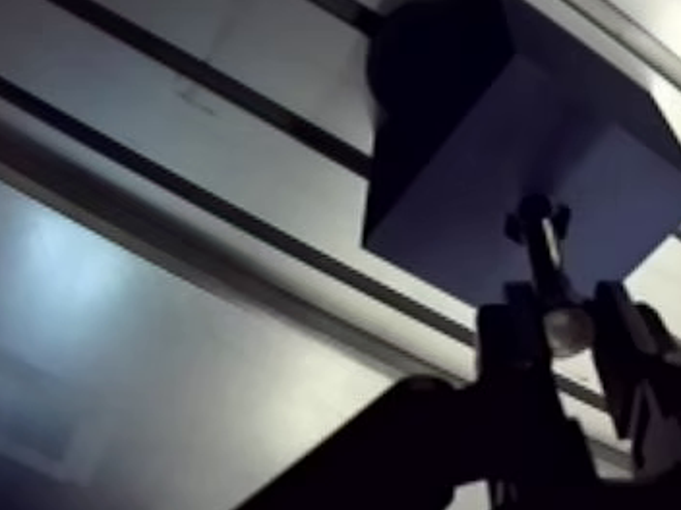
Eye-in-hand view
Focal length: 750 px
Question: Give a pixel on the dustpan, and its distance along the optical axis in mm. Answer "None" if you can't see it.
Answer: None

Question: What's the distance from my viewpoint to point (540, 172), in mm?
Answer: around 198 mm

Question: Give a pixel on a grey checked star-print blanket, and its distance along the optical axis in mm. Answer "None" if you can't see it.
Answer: None

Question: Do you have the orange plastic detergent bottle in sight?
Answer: no

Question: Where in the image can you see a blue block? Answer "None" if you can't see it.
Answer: (488, 120)

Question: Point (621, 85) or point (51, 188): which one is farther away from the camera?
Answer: point (51, 188)

